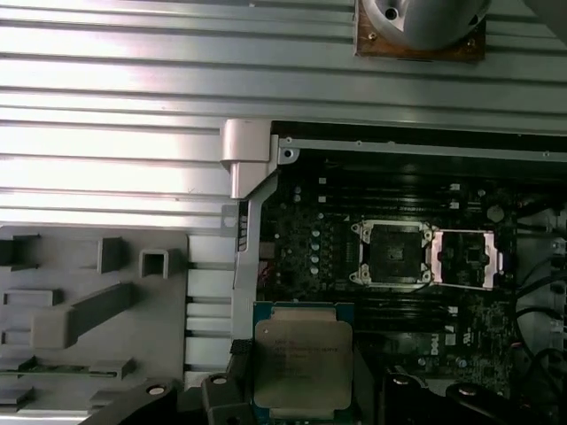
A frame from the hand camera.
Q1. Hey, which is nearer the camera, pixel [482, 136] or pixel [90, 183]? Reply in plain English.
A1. Should be pixel [482, 136].

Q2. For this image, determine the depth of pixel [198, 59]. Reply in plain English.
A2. 41.9 centimeters.

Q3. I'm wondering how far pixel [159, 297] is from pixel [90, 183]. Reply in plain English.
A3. Approximately 15.7 centimeters.

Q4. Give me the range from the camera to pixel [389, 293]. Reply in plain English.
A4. About 39.5 centimeters.

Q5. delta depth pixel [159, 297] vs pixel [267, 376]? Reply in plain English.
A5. That's about 25.3 centimeters.

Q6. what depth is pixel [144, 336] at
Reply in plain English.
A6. 40.2 centimeters or so.

